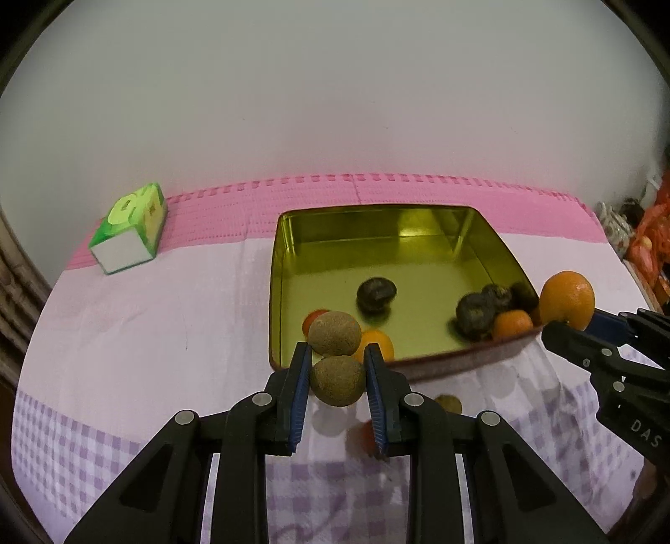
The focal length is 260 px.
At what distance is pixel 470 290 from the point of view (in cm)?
25.2

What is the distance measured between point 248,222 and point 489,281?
31.5cm

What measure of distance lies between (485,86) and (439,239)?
309 mm

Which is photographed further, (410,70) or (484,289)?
(410,70)

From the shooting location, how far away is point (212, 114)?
30.8cm

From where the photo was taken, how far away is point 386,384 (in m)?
0.09

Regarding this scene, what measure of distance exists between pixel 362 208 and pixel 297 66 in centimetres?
24.9

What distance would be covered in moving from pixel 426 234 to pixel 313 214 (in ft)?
0.47

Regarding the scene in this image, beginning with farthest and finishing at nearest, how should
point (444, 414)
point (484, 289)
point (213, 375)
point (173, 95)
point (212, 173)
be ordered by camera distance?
point (212, 173)
point (173, 95)
point (484, 289)
point (213, 375)
point (444, 414)

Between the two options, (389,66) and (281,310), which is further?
(389,66)

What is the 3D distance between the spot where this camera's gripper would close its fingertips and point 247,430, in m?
0.07

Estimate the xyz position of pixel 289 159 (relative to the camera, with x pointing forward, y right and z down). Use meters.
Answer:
(0.386, -0.077, -0.205)

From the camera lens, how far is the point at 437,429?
0.201 feet

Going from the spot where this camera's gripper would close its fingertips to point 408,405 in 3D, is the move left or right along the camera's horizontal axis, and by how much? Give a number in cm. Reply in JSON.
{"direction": "right", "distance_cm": 2.4}

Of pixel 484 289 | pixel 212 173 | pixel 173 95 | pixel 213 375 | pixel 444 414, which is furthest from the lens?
pixel 212 173

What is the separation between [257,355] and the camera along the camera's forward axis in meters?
0.21

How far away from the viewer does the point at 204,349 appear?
209 mm

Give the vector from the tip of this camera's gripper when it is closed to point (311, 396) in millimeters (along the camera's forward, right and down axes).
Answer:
(55, -18, 53)

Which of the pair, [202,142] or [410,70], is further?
[202,142]

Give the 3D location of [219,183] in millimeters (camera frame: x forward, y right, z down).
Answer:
(398, -205, -177)

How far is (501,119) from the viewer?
0.33 metres

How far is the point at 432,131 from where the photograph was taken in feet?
1.18

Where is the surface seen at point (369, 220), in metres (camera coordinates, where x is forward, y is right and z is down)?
(0.284, 0.039, -0.071)

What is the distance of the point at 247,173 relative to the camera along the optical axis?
394 millimetres

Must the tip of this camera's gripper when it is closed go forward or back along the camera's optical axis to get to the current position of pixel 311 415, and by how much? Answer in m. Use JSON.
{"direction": "forward", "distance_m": 0.045}

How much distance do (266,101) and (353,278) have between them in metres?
0.30

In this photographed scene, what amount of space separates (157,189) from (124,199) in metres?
0.06
